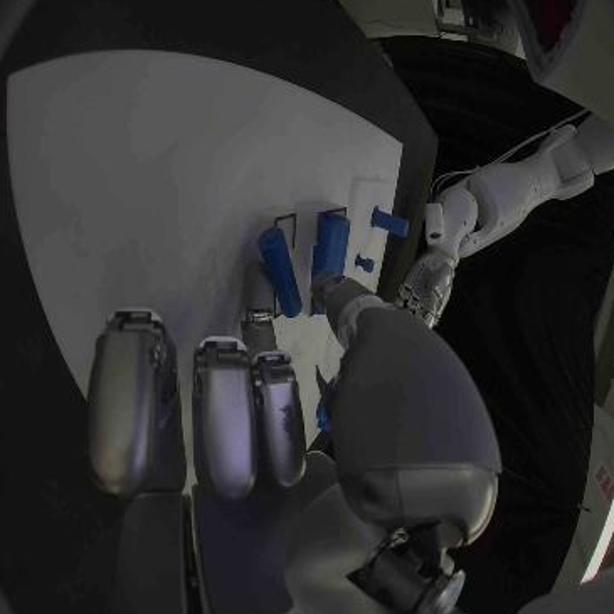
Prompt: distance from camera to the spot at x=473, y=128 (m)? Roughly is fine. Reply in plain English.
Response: Looks like 0.83 m.

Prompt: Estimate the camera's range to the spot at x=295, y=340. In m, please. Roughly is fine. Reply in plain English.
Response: Its depth is about 0.21 m.

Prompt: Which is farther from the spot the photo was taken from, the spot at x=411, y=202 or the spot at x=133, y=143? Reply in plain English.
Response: I think the spot at x=411, y=202.

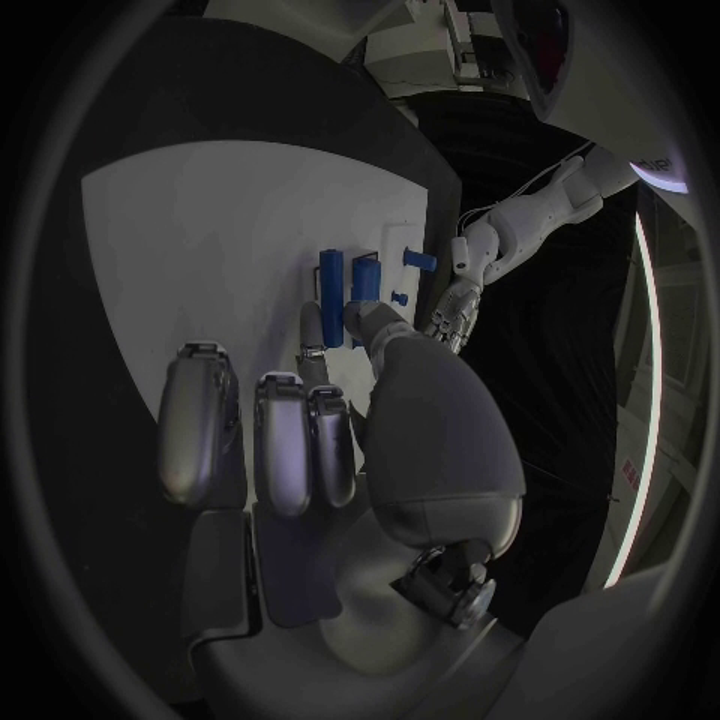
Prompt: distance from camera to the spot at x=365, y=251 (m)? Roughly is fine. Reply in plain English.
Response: Looks like 0.19 m.

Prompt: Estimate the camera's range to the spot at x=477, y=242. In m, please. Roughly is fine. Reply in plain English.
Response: Its depth is about 0.33 m.

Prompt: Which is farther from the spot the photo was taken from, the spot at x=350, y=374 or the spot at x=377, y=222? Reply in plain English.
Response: I think the spot at x=350, y=374.

